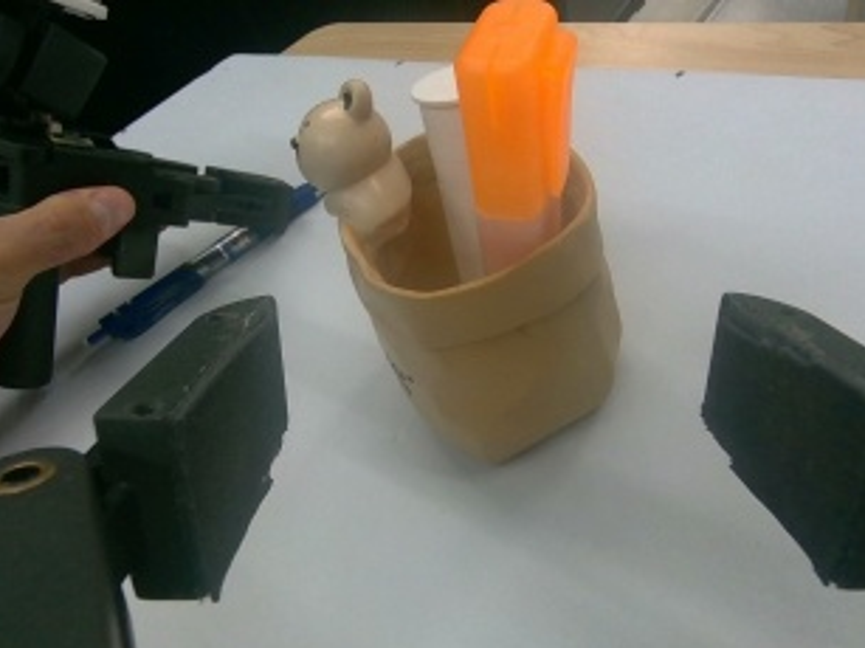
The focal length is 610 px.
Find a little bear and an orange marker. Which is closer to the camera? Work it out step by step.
Little bear: at (347, 162), depth: about 16.0 cm
Orange marker: at (514, 66), depth: about 10.7 cm
Comparison: 10.7 < 16.0
Answer: orange marker
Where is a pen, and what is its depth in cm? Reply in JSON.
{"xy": [136, 316], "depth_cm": 28.8}
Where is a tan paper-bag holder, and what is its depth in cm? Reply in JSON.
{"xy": [500, 345], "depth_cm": 15.1}
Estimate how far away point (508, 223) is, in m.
0.13
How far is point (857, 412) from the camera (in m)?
0.07
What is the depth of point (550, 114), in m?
0.12
